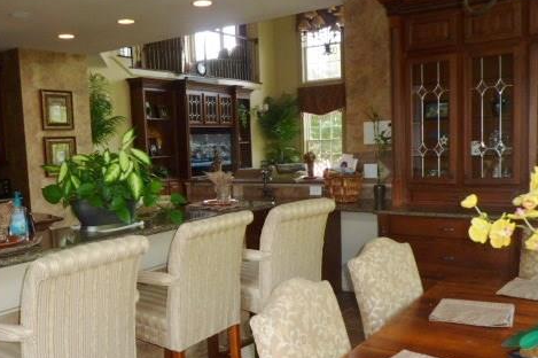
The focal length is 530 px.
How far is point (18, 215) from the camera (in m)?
2.488
